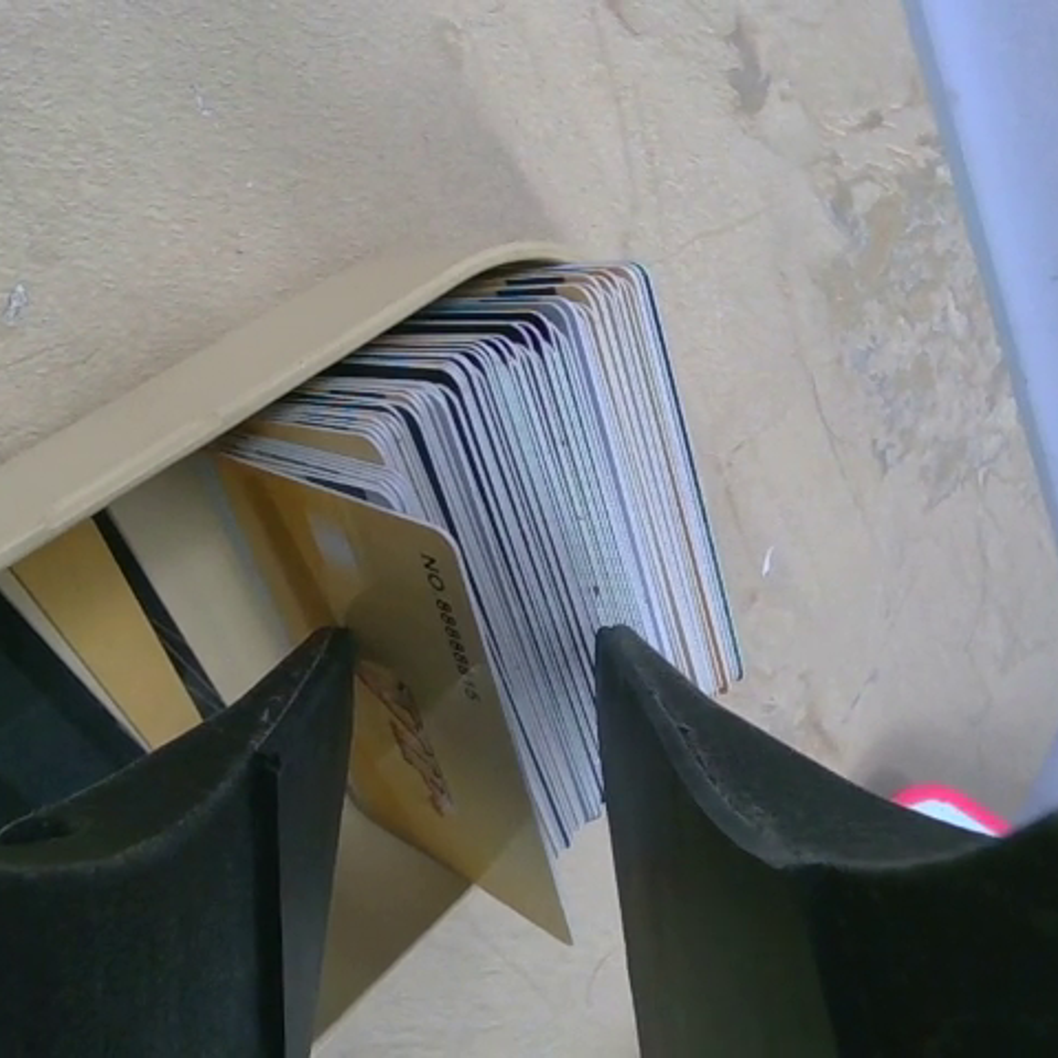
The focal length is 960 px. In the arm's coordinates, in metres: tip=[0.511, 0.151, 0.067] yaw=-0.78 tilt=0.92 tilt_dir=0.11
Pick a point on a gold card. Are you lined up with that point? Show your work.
Gold card: at (358, 563)
Going straight down, the gripper lands at: (472, 642)
Offset right in the image ≈ -0.013 m
Offset up in the image ≈ 0.014 m
Image right, in the arm's axes = (cos(yaw), sin(yaw)) = (cos(-0.78), sin(-0.78)) = (0.711, -0.703)
Image up, in the arm's axes = (-sin(yaw), cos(yaw)) = (0.703, 0.711)
Move = offset right × image right + offset up × image up = -0.013 × (0.711, -0.703) + 0.014 × (0.703, 0.711) = (0.001, 0.019) m
New position = tip + move = (0.511, 0.151) + (0.001, 0.019) = (0.512, 0.170) m
Distance to move = √(0.001² + 0.019²) = 0.019 m
Lined up (within 0.02 m)? 0.019 < 0.02, so yes
